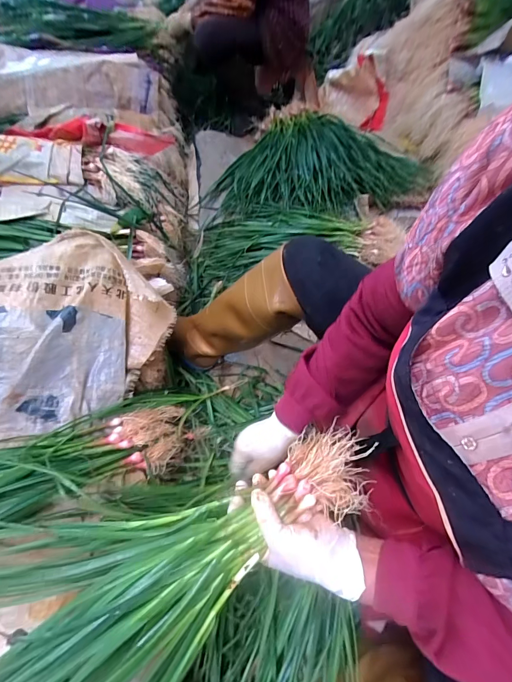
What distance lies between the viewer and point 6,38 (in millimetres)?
1366

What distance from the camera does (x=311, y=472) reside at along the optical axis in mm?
385

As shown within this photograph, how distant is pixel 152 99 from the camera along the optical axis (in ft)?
3.869

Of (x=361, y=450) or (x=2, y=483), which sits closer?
(x=361, y=450)

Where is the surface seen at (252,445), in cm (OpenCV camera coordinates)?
(-0.5, 15.6, 51.2)

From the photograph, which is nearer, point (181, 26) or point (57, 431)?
point (57, 431)

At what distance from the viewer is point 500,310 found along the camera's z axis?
218 millimetres

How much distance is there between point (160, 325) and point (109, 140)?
0.594m

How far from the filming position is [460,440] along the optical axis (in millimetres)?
240

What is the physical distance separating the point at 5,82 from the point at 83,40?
475 millimetres

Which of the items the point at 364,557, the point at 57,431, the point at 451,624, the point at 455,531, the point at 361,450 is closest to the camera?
the point at 455,531

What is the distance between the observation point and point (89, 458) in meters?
0.552

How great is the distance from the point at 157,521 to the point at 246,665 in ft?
0.941

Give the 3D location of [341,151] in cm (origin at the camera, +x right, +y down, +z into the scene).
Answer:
(31.0, -68.4, 124.6)

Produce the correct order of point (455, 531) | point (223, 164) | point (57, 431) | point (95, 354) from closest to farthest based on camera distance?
point (455, 531) < point (57, 431) < point (95, 354) < point (223, 164)

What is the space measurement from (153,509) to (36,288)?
0.409 meters

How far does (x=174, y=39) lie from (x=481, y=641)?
2080 millimetres

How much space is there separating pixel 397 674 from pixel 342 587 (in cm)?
11.1

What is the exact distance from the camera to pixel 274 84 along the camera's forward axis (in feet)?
5.470

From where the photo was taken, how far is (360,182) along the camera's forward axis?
1.166 meters

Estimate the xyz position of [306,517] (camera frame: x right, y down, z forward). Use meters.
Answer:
(0.056, 0.199, 0.388)

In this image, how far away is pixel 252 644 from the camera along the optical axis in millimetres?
499

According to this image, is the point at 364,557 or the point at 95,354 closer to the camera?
the point at 364,557
